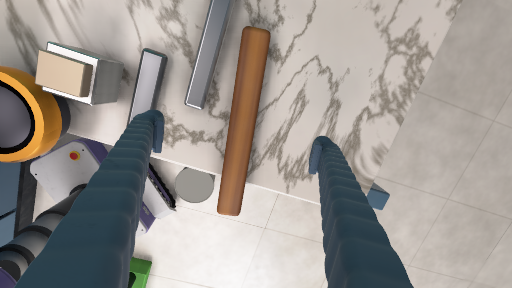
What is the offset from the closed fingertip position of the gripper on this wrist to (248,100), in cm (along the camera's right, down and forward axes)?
(1.1, -5.8, 2.4)

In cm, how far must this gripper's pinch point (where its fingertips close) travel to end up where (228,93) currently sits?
8.7

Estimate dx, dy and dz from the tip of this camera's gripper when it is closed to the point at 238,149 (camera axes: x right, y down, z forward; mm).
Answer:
(-5, 13, 42)

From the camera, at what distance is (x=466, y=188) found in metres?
1.496

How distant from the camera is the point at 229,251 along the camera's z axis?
150.8 cm

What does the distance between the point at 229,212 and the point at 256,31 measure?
0.274 meters

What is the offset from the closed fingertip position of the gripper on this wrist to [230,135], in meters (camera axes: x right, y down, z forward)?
(-0.016, -0.008, 0.037)

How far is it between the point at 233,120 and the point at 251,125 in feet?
0.090

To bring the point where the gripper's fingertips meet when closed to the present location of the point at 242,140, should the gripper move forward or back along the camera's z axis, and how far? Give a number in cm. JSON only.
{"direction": "forward", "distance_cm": 3.9}

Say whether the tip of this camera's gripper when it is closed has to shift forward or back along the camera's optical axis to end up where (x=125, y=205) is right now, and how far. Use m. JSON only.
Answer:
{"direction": "back", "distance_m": 0.209}

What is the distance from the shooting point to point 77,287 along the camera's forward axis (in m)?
0.056

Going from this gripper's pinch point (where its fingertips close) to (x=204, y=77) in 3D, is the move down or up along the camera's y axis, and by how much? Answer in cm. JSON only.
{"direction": "up", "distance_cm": 8.9}

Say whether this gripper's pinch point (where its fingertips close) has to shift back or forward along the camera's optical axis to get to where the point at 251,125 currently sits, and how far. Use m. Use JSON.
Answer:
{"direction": "forward", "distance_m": 0.034}

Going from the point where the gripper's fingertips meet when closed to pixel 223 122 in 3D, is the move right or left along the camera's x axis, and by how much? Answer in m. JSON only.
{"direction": "left", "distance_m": 0.029}

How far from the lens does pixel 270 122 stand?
1.185ft

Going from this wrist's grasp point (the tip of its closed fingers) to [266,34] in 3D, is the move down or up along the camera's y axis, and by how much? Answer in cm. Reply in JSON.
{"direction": "up", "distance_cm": 14.3}

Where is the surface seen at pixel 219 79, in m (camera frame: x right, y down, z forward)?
(-0.055, -0.097, 0.340)

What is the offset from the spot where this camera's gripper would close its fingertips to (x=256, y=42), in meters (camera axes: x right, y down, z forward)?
(0.022, -0.133, 0.005)

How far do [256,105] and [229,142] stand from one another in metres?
0.068

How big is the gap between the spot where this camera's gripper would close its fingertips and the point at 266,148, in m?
0.080
